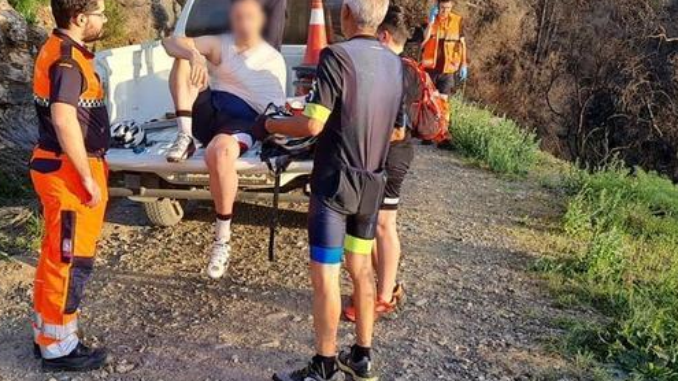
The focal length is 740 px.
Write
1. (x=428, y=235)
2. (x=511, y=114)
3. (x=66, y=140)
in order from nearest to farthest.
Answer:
1. (x=66, y=140)
2. (x=428, y=235)
3. (x=511, y=114)

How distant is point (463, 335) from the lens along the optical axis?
4.36 m

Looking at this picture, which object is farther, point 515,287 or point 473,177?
point 473,177

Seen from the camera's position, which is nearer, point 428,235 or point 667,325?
point 667,325

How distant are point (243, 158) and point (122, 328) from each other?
124 centimetres

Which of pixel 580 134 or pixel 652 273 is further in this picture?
pixel 580 134

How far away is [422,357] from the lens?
4.05 m

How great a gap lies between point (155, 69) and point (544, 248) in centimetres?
342

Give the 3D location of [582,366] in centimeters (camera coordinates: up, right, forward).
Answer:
(-95, 131, 401)

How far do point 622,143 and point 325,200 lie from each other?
24.6 m

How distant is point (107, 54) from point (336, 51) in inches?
103

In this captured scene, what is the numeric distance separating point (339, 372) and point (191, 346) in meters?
0.91

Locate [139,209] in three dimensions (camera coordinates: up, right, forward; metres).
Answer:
(-0.16, -1.71, 6.23)

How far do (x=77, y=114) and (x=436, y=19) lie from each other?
5.53 m

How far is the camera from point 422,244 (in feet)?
19.3

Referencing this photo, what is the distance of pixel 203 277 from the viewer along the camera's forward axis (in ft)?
16.0

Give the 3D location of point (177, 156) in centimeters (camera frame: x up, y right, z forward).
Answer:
(21, -101, 457)

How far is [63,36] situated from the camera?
3407 mm

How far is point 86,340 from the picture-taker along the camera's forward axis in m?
4.02

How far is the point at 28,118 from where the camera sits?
6.94 m

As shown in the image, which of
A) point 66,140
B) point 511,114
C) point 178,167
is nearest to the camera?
point 66,140

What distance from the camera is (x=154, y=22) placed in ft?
37.4

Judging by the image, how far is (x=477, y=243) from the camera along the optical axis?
237 inches
